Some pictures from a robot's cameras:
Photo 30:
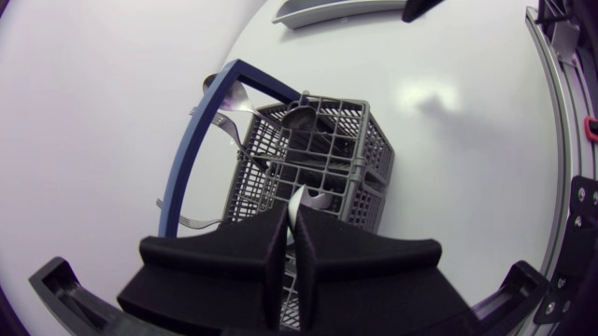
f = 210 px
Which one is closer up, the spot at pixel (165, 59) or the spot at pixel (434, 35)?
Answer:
the spot at pixel (434, 35)
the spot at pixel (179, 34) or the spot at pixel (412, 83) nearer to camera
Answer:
the spot at pixel (412, 83)
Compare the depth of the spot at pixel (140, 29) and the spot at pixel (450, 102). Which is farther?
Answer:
the spot at pixel (140, 29)
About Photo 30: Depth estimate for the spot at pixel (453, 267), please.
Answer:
approximately 157 millimetres
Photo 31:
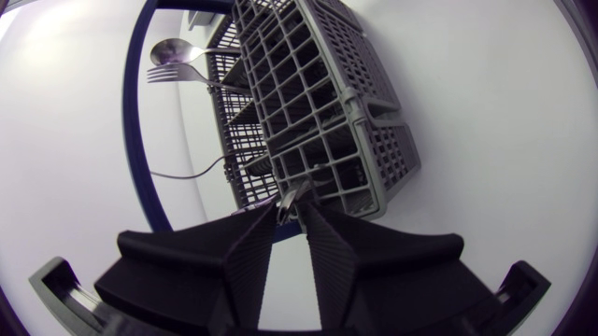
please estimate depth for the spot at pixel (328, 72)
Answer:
approximately 109 millimetres
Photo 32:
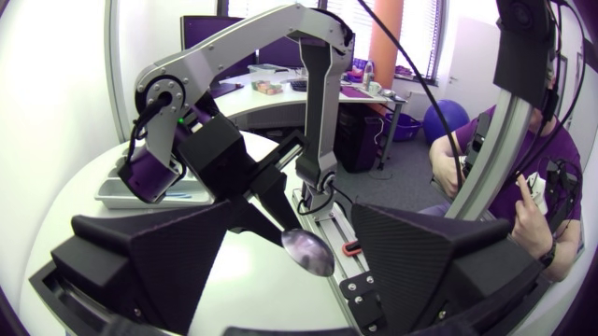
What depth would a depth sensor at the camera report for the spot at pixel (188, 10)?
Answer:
approximately 1566 millimetres
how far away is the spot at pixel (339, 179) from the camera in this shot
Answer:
approximately 1811 millimetres
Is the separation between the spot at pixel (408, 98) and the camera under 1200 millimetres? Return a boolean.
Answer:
false
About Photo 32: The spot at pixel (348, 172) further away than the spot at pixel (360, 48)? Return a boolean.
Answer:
false
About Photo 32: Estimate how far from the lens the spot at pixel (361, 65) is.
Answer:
approximately 1953 millimetres
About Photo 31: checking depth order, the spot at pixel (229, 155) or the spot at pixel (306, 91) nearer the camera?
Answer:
the spot at pixel (306, 91)
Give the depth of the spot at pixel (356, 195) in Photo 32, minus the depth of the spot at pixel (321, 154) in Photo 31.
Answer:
1525 millimetres
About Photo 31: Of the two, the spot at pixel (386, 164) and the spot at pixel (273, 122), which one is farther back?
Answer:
the spot at pixel (273, 122)
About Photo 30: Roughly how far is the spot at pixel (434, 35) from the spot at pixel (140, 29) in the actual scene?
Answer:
approximately 780 millimetres
